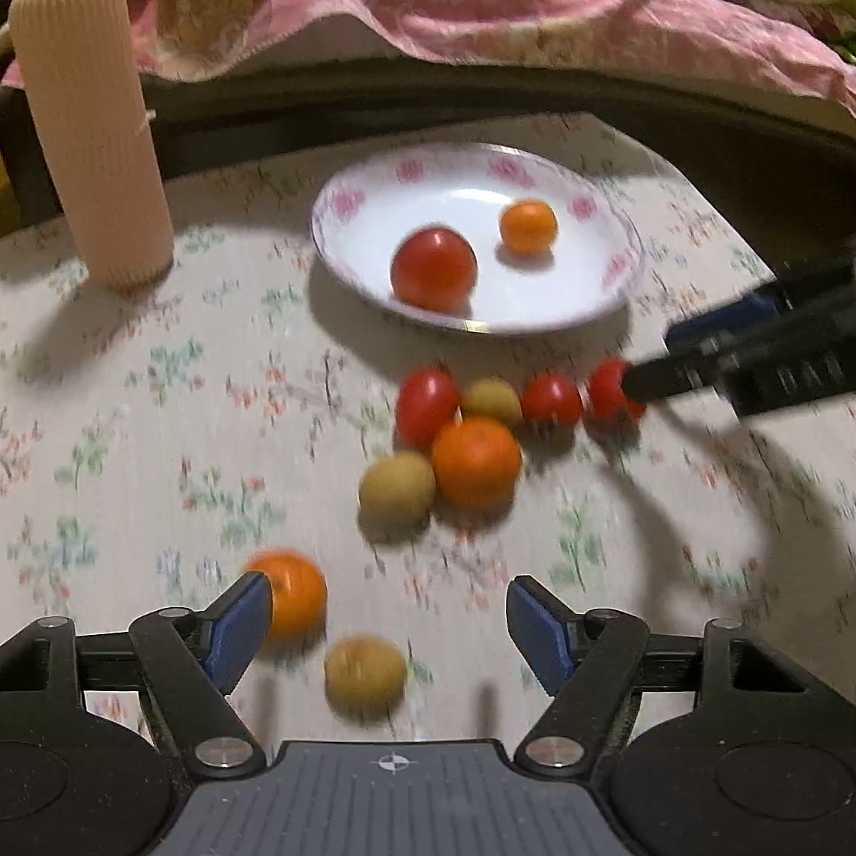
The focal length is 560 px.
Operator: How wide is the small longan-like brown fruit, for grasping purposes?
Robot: 2.7 cm
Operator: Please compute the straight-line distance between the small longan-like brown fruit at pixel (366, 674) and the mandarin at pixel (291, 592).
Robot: 3.7 cm
